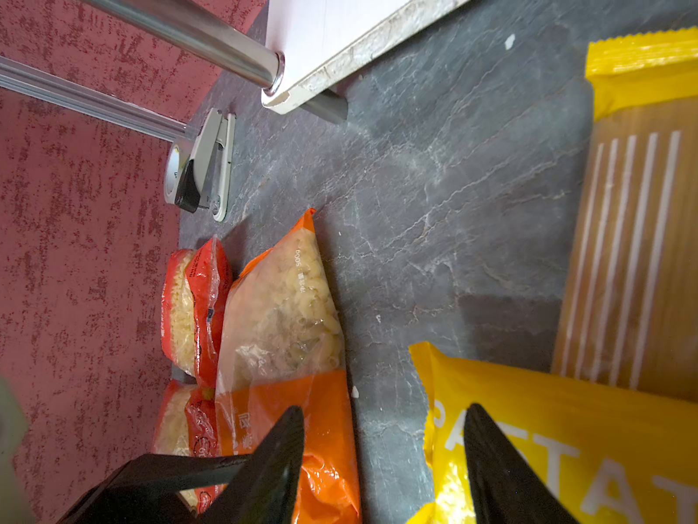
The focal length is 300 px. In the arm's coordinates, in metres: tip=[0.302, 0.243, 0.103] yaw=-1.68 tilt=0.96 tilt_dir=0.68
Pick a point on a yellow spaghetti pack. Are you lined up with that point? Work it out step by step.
Yellow spaghetti pack: at (635, 457)
Spot straight below the gripper: (448, 392)
Gap right in the image: about 0.059 m
Gap up in the image: about -0.006 m
Image right, in the arm's axes = (cos(yaw), sin(yaw)) = (cos(-1.68), sin(-1.68)) = (-0.109, -0.994)
Image up, in the arm's axes = (-sin(yaw), cos(yaw)) = (0.994, -0.109)
Move = gap right * image right + gap up * image up = 0.059 * (-0.109, -0.994) + (-0.006) * (0.994, -0.109) = (-0.012, -0.058) m
New position = tip + move = (0.302, 0.243) + (-0.012, -0.058) = (0.290, 0.185) m
Distance to move = sqrt((-0.012)^2 + (-0.058)^2) = 0.059 m
Lined up (within 0.02 m)? 0.059 >= 0.02, so no
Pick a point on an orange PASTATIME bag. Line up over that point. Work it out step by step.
Orange PASTATIME bag: at (281, 357)
Spot straight below the gripper: (448, 392)
Gap right in the image: about -0.158 m
Gap up in the image: about -0.005 m (as if seen from straight overhead; perspective puts the point's pixel above the landing spot)
Image right, in the arm's axes = (cos(yaw), sin(yaw)) = (cos(-1.68), sin(-1.68)) = (-0.109, -0.994)
Image up, in the arm's axes = (-sin(yaw), cos(yaw)) = (0.994, -0.109)
Move = gap right * image right + gap up * image up = -0.158 * (-0.109, -0.994) + (-0.005) * (0.994, -0.109) = (0.012, 0.158) m
New position = tip + move = (0.302, 0.243) + (0.012, 0.158) = (0.314, 0.401) m
Distance to move = sqrt(0.012^2 + 0.158^2) = 0.158 m
Lined up already (within 0.02 m)? 0.158 >= 0.02, so no
